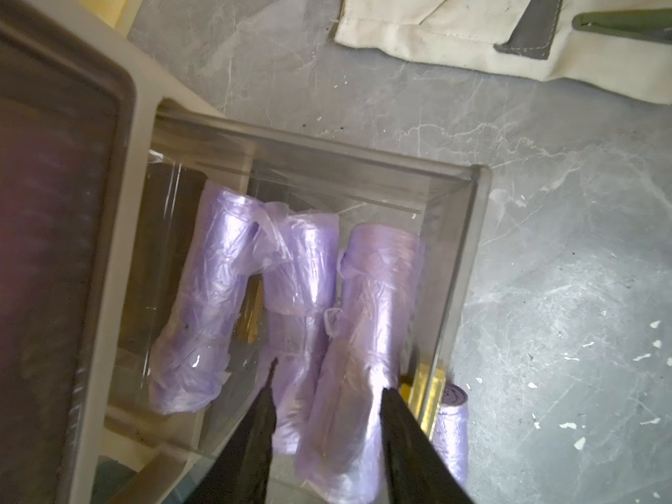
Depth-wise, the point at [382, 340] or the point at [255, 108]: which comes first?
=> The point at [382, 340].
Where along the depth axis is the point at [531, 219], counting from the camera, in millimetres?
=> 219 mm.
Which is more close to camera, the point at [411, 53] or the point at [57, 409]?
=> The point at [57, 409].
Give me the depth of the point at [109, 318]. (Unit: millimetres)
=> 96 mm.
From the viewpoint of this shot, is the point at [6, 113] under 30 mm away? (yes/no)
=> No.
